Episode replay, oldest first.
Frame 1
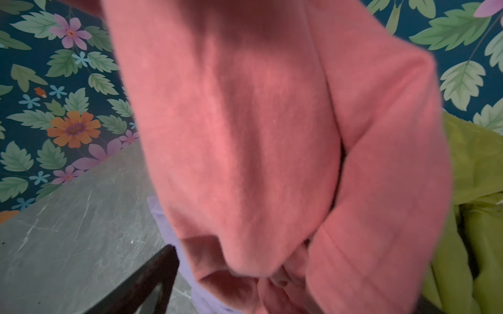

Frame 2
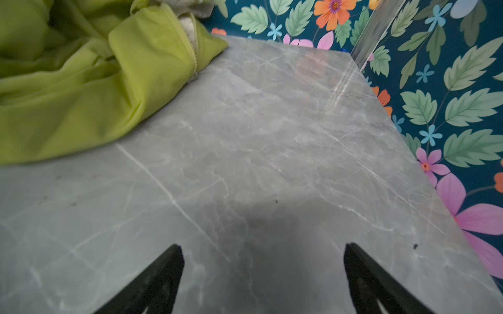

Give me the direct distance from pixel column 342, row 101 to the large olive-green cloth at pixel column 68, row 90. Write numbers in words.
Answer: thirty-four centimetres
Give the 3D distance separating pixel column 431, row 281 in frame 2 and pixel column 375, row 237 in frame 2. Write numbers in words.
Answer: six centimetres
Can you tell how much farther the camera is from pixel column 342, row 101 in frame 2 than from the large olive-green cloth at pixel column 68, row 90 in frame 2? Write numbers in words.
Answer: fifteen centimetres
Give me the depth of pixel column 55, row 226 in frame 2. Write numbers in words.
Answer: fourteen centimetres
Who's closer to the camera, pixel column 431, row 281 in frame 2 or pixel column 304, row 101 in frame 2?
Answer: pixel column 431, row 281 in frame 2
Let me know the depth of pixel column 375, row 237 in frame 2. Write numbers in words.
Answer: eighteen centimetres
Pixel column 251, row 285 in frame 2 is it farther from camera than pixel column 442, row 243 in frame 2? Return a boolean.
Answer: false
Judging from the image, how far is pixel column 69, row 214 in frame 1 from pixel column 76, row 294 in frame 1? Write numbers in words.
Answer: nineteen centimetres
